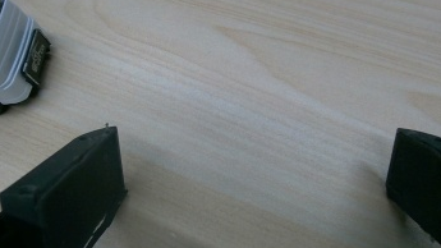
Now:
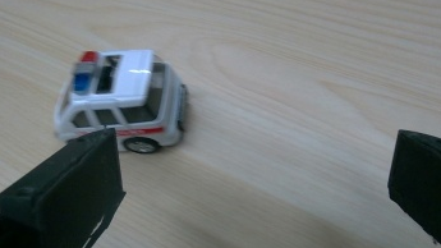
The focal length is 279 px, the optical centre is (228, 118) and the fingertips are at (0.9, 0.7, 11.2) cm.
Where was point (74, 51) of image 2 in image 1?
out of view
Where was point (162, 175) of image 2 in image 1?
[7, 141]
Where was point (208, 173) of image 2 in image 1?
[65, 135]
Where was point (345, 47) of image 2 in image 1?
out of view
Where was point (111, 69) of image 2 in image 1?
out of view
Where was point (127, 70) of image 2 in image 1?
out of view
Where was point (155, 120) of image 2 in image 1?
out of view
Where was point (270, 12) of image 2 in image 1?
out of view
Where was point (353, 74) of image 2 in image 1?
[254, 18]
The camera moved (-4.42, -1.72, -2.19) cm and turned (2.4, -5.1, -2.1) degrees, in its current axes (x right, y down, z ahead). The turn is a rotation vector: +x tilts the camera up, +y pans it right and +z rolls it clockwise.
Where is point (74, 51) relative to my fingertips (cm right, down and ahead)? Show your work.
Match in image 1: out of view, so can't triangulate
Estimated depth: about 18.2 cm
Right of the camera = (x - centre x) * depth / focal length = (74 - 228) * 18.2 / 279 = -10.0 cm
Down from the camera = (y - centre y) * depth / focal length = (51 - 118) * 18.2 / 279 = -4.4 cm
From the fingertips = (right, down, depth) - fingertips = (-10.0, -4.4, 18.2) - (0.9, 0.7, 11.2) = (-10.9, -5.1, 7.0) cm
Would closing now pinch that exact spot? no
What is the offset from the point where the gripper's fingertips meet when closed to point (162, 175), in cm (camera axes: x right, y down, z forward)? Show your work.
Match in image 1: (7, 141)
Lens distortion: small
With the camera's turn undone = (7, 141) rotated by (-2.4, 5.1, 2.1) degrees = (43, 144)
Shift in x = 43 - 162 = -119 px
Pixels from centre = 43 - 228 = -185 px
Depth = (focal length * move right - pixels from centre * move ahead) / shift = (279 * (-4.42) - (-185) * (-2.19)) / (-119) = (-1233.18 - 405.15) / (-119) = -1638.33 / (-119) = 13.8 cm
Right of the camera = (x - centre x) * depth / focal length = (162 - 228) * 13.8 / 279 = -3.3 cm
Down from the camera = (y - centre y) * depth / focal length = (175 - 118) * 13.8 / 279 = 2.8 cm
From the fingertips = (right, down, depth) - fingertips = (-3.3, 2.8, 13.8) - (0.9, 0.7, 11.2) = (-4.2, 2.1, 2.6) cm
Would closing now pinch that exact spot? no
